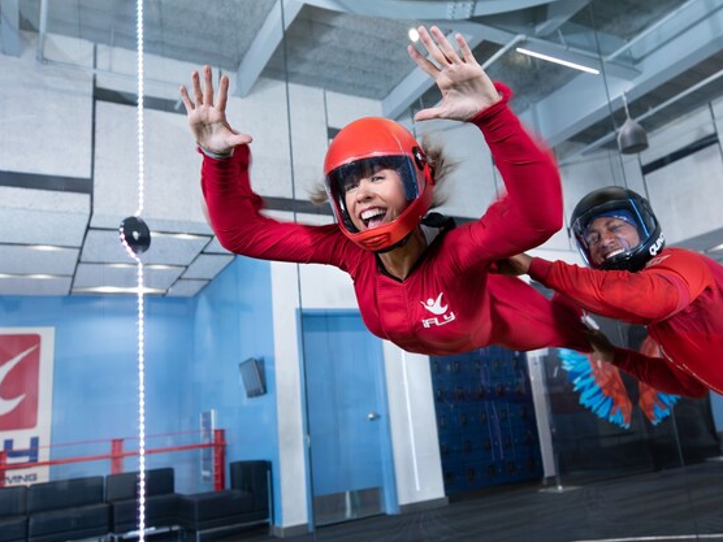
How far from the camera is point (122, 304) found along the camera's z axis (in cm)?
400

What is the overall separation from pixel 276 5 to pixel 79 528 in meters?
3.72

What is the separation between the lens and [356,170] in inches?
60.5

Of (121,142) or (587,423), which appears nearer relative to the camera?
(121,142)

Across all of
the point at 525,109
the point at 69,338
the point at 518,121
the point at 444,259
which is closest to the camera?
the point at 518,121

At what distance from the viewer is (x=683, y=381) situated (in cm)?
206

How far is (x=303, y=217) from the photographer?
14.7 ft

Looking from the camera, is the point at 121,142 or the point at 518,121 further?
the point at 121,142

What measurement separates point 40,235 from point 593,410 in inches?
172

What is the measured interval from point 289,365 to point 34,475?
170 cm

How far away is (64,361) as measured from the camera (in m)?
3.90

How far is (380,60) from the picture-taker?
4638 mm

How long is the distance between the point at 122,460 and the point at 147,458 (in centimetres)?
15

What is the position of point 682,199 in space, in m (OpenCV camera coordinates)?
(3.17, -0.71, 5.54)

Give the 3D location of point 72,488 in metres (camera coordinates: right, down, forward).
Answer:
(-1.78, 1.36, 3.99)

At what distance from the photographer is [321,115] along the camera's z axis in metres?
4.47

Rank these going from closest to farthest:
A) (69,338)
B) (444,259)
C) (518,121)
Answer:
(518,121)
(444,259)
(69,338)

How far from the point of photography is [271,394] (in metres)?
4.55

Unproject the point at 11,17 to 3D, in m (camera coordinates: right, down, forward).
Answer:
(-2.20, -1.62, 4.12)

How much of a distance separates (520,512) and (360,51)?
3.72 metres

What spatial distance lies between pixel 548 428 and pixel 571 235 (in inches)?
129

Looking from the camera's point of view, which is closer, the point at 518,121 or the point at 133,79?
the point at 518,121

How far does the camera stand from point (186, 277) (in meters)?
4.15
